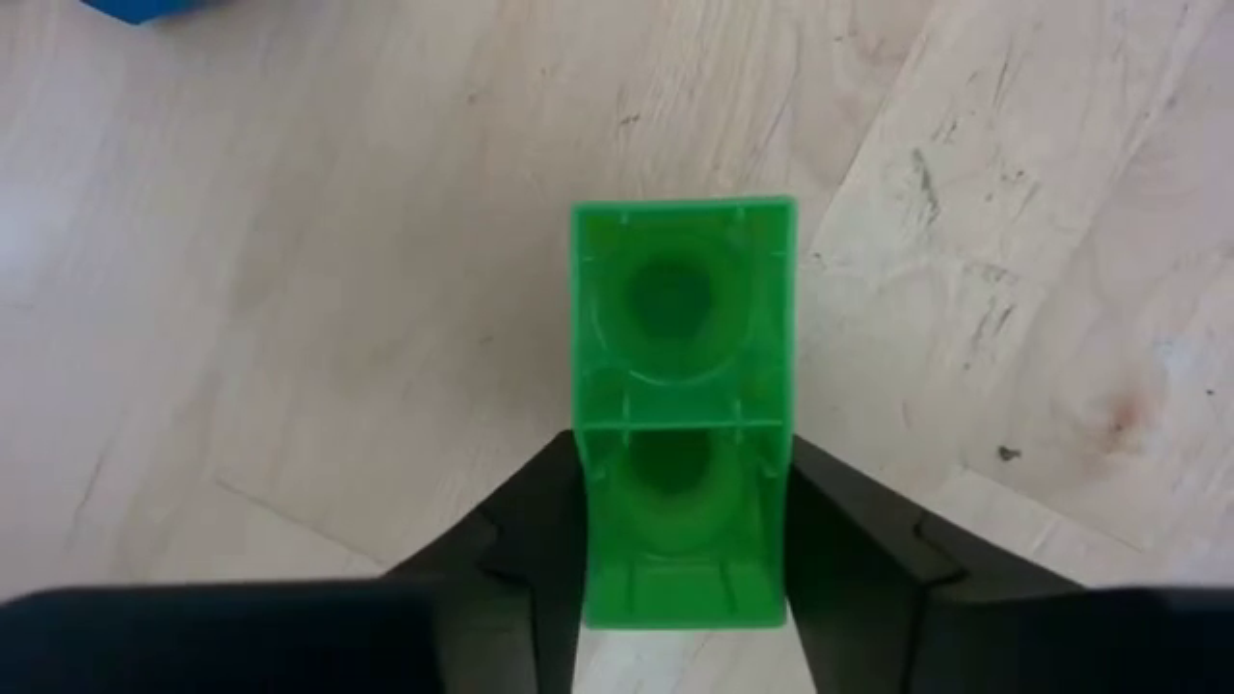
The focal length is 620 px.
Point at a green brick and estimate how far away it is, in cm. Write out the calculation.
Position in the image: (679, 403)
Endpoints: (683, 201), (683, 629)
Size in the image = 629 − 201 = 428 px
Actual size ≈ 6.3 cm
Depth = focal length × actual size / size in the image = 620 × 6.3 / 428 = 9.1 cm
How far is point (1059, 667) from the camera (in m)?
0.043
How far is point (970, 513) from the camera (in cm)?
12.6
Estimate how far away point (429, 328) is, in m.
0.127
